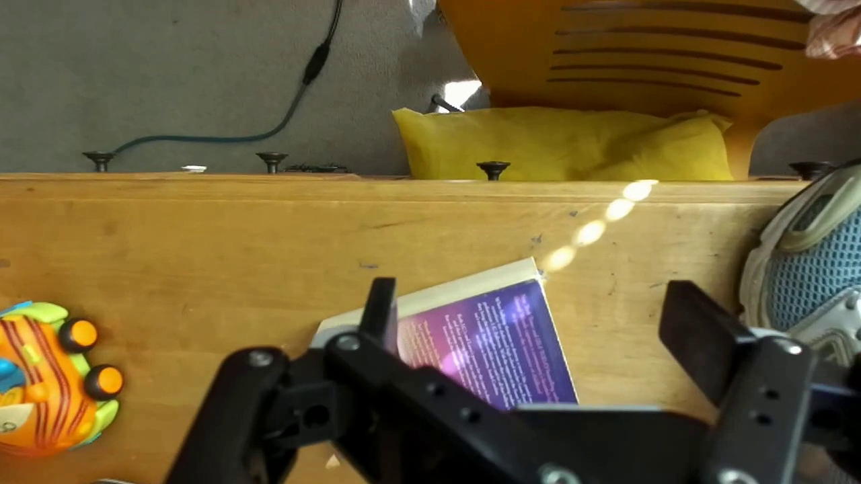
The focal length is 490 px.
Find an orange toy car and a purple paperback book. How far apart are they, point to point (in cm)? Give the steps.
Orange toy car: pixel (58, 394), depth ≈ 37.1 cm
Purple paperback book: pixel (485, 338), depth ≈ 34.2 cm
Gap across the image ≈ 32.1 cm
Depth gap = 37.1 − 34.2 = 2.9 cm
Distance = √(gap across the image² + depth gap²) = √(32.1² + 2.9²) = 32.2 cm
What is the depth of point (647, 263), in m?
0.35
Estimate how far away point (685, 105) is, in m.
0.59
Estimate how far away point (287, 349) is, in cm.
39.5
